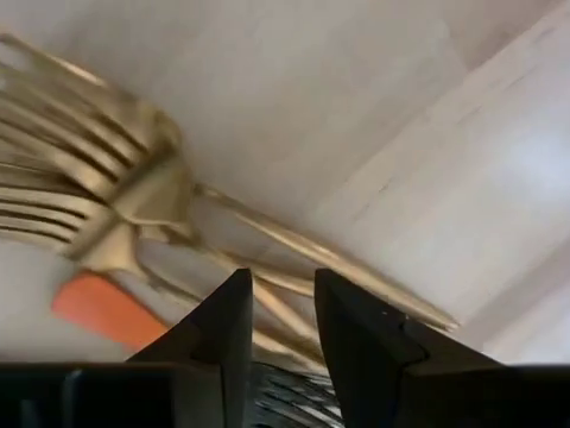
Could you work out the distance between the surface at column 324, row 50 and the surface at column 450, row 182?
3 in
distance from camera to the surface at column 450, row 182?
6 in
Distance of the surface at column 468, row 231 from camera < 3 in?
no
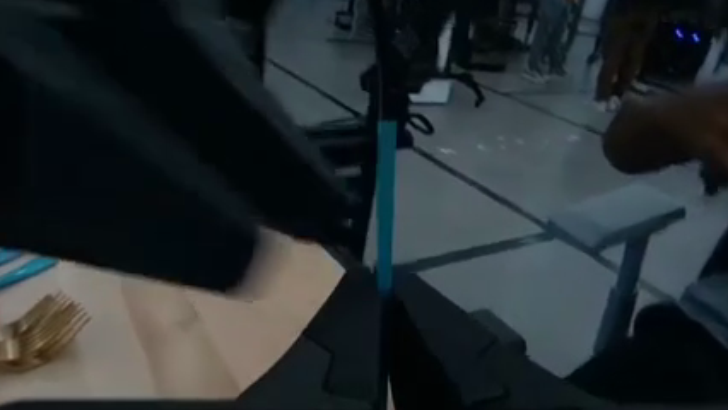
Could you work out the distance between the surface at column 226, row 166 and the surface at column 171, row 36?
1 in
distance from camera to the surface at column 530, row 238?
98 in
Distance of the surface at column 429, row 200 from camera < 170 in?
yes
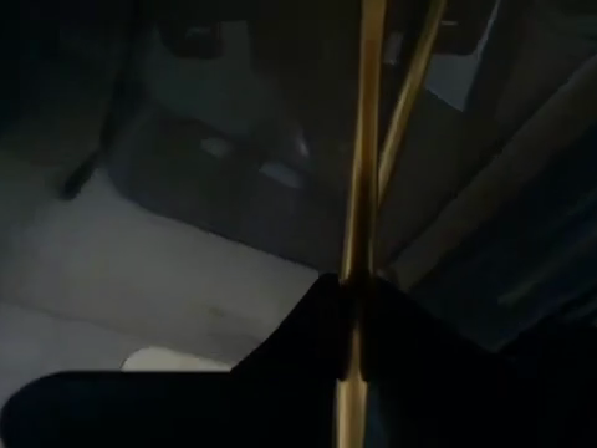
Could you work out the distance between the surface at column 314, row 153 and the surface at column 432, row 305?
4 in
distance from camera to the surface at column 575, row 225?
6 in
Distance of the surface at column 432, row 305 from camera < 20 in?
yes
